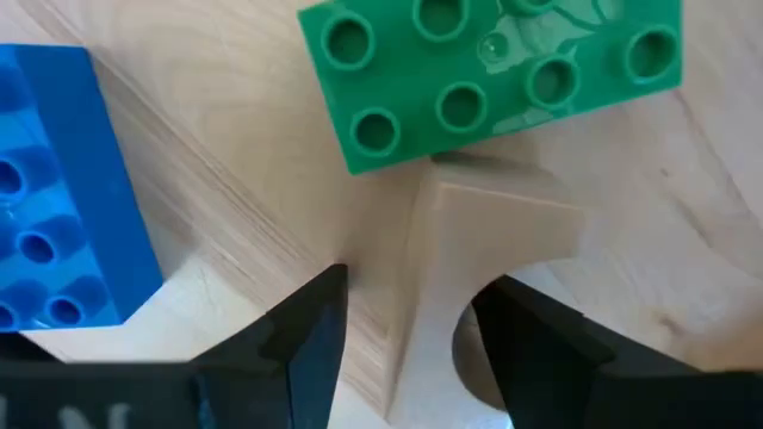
How far is the small tan block near column 489, row 227 from the end of the gripper fingers, in centimetres?
Answer:
3.7
how to center the jaws on the green block near column 489, row 73? left or right, up or down, how much
Give it in centimetres.
Answer:
right 0.9, up 5.5
sideways offset the blue block near column 54, row 221 vs gripper
Give it in centimetres.
Answer:
left 8.3
Estimate the camera's range to the green block near column 489, row 73. Give it in centimetres.
Answer:
6.8
